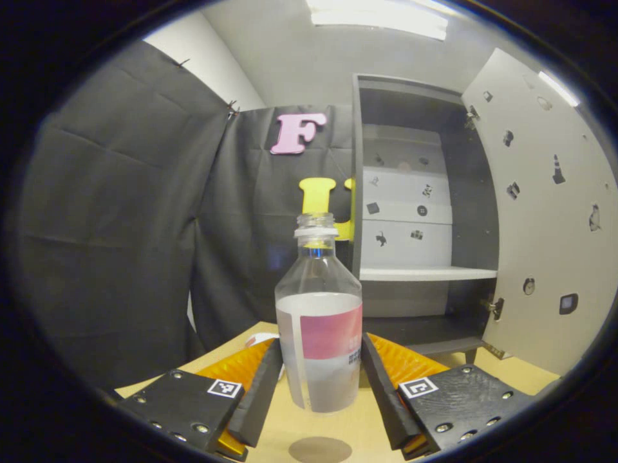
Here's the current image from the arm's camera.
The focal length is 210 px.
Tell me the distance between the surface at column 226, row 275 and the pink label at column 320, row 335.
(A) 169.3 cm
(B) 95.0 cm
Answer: (B) 95.0 cm
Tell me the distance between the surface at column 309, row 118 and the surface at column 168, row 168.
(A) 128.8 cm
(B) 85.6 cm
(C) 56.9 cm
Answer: (B) 85.6 cm
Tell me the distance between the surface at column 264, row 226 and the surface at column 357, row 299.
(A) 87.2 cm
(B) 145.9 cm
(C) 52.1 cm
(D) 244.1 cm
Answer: (A) 87.2 cm
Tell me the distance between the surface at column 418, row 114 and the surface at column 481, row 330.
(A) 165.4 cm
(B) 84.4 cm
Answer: (B) 84.4 cm
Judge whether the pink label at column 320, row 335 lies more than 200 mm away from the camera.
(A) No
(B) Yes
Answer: (A) No
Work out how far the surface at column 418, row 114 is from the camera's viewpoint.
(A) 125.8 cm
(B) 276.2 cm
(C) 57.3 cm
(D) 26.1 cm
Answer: (C) 57.3 cm
